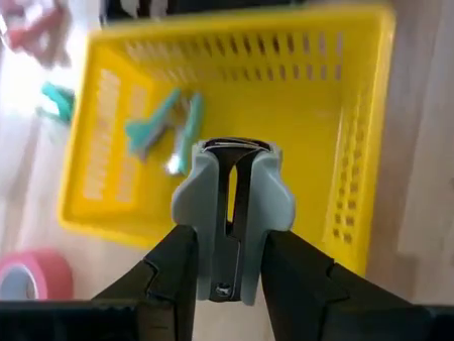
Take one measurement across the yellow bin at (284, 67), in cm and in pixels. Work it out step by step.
Physical size ~ 15.3 cm
Opposite edges: (77, 104), (380, 140)
Size in the image = sqrt((380 - 77)**2 + (140 - 104)**2) = 305 px
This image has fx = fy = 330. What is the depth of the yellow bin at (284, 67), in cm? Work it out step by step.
Distance from the camera = focal length * physical size / size in the image = 330 * 15.3 / 305 = 16.6 cm
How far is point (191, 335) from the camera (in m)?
0.088
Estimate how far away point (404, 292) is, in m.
0.165
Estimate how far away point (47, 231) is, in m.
0.260
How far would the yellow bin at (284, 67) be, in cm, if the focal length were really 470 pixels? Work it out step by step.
Distance from the camera = focal length * physical size / size in the image = 470 * 15.3 / 305 = 23.6 cm
